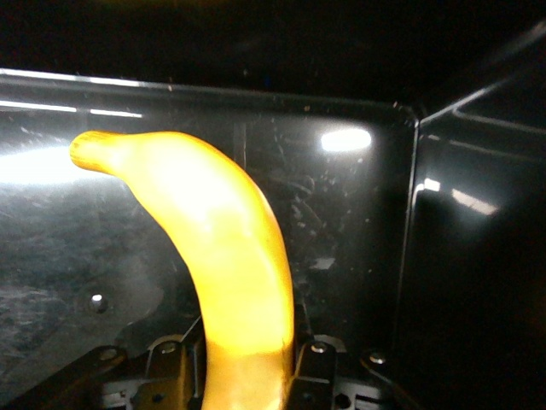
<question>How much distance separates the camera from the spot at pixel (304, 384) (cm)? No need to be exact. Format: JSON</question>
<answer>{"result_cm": 9}</answer>
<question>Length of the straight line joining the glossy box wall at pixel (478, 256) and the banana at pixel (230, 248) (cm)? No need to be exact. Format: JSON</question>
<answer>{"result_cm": 9}</answer>
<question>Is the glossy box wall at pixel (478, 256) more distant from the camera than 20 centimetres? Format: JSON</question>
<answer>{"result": false}</answer>
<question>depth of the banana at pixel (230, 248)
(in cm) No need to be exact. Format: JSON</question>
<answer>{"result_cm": 11}</answer>
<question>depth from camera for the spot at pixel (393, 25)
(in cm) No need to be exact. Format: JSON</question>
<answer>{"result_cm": 10}</answer>
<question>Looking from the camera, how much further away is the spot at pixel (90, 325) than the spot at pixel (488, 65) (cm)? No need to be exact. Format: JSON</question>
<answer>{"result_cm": 5}</answer>
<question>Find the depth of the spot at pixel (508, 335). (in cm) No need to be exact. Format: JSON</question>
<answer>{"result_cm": 11}</answer>
